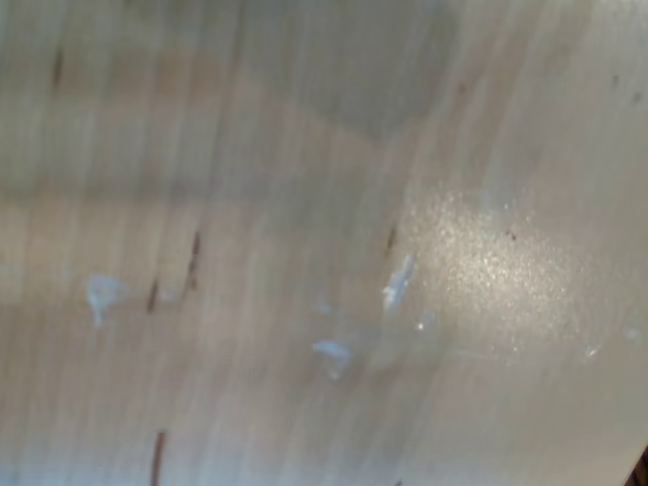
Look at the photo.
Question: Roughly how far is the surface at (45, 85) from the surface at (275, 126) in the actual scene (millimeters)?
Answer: approximately 29 millimeters

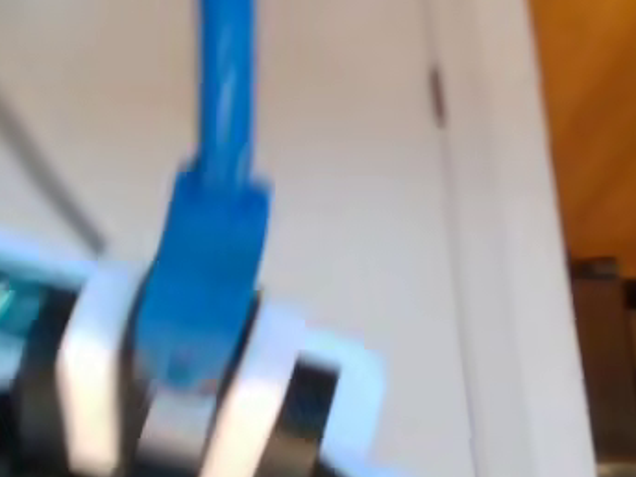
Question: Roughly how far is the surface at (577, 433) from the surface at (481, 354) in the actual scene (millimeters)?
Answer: approximately 204 millimeters

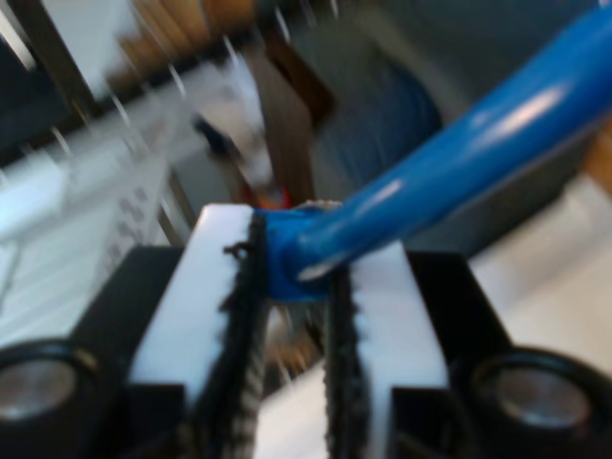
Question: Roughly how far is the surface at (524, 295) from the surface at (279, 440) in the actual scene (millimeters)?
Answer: approximately 796 millimeters

